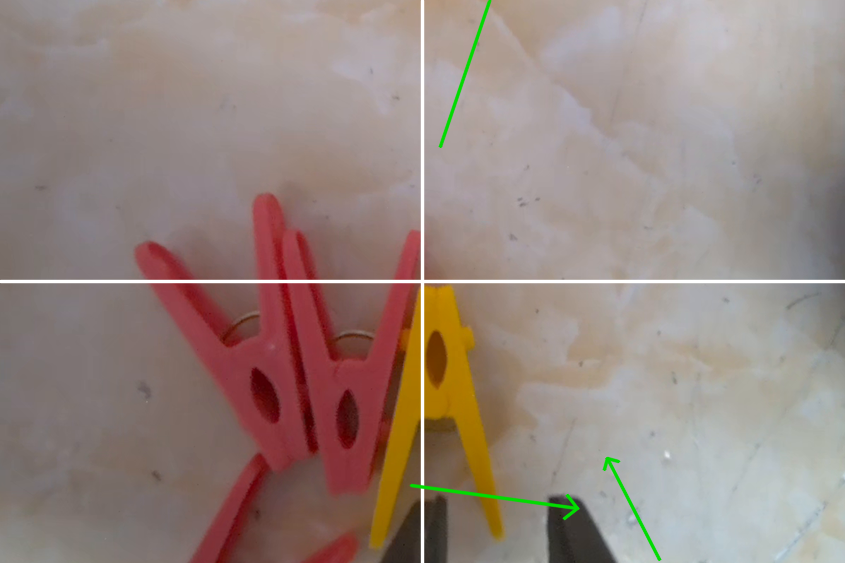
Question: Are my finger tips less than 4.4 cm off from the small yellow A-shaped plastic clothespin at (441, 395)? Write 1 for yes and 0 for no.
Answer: 1

